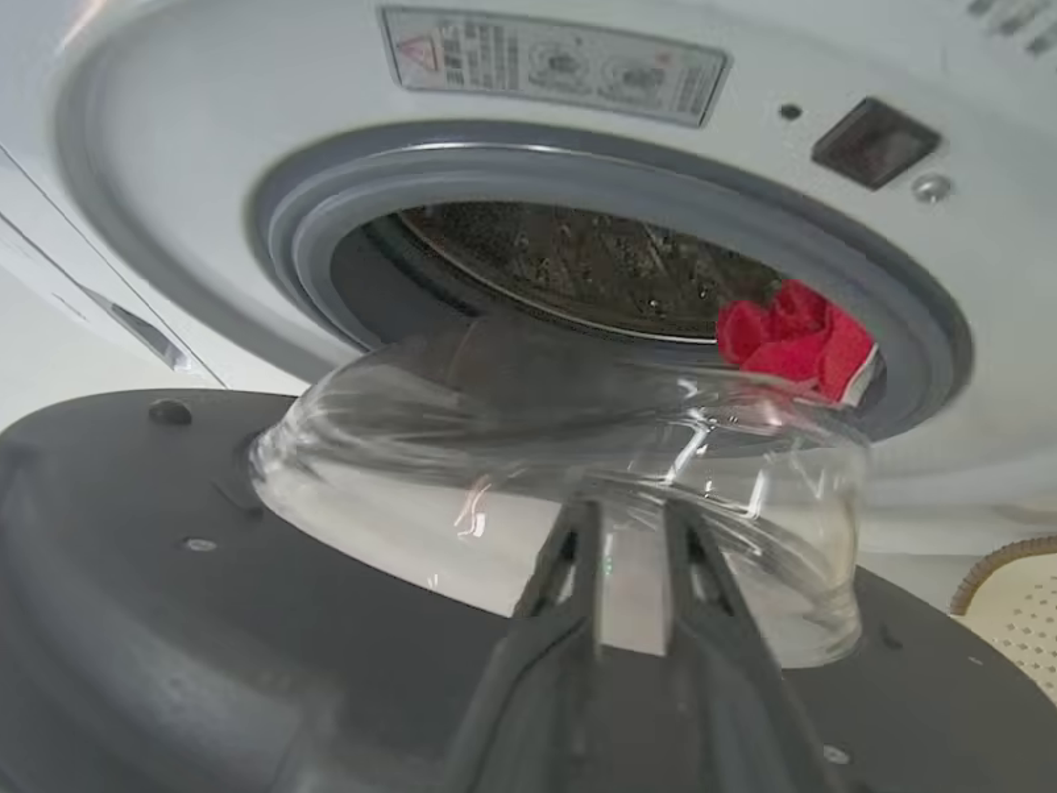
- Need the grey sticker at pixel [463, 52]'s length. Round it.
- ~0.08 m
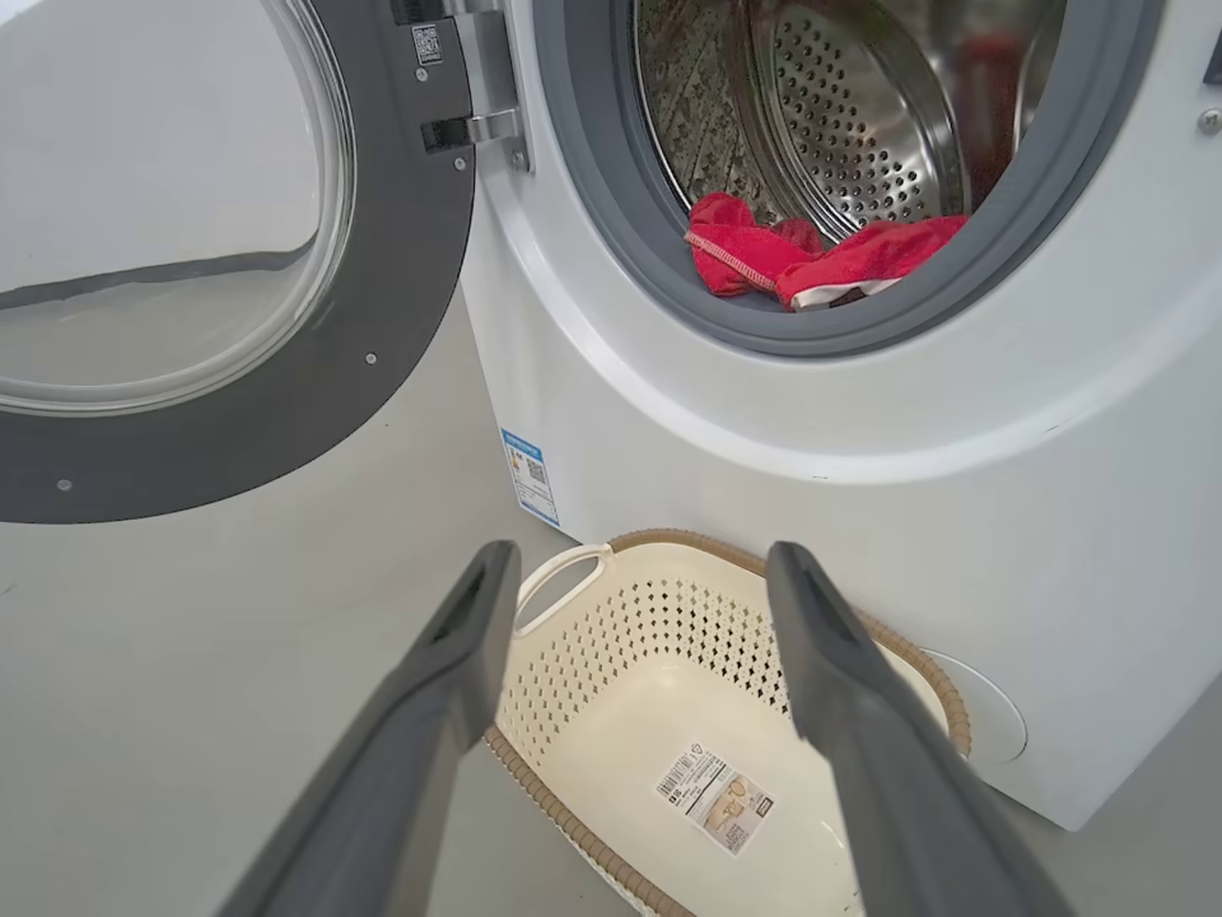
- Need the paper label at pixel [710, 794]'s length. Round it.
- ~0.08 m
